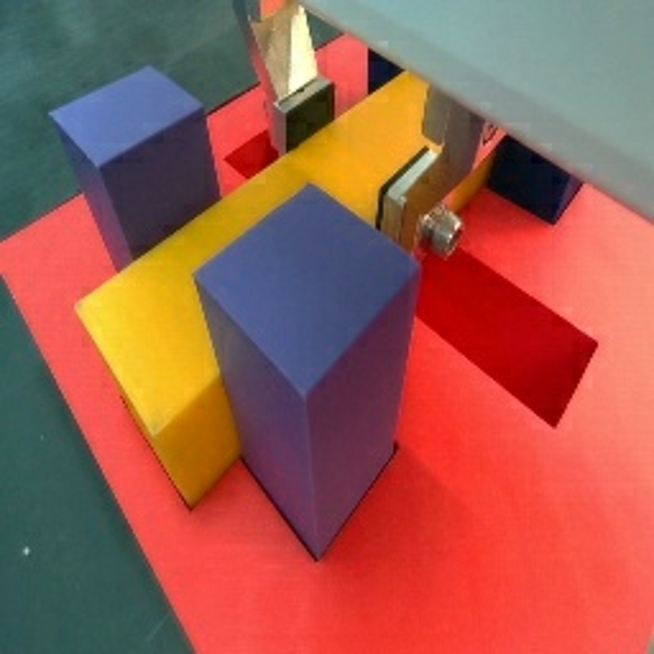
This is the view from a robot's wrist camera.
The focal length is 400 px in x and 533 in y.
I want to know how far the spot at pixel column 596, row 573 is from the spot at pixel column 501, row 190. (in inches)

About 4.6 inches apart.

Depth of the spot at pixel column 374, row 420 from the viewer? (in inches)

3.5 inches or so.

depth of the spot at pixel column 514, row 532
(in inches)

It's 4.0 inches away.

Which sits in front relative to the camera, the spot at pixel column 596, row 573 or the spot at pixel column 213, row 111?

Closer: the spot at pixel column 596, row 573

whats closer to the camera the spot at pixel column 266, row 246 or the spot at pixel column 532, row 195

The closer one is the spot at pixel column 266, row 246.

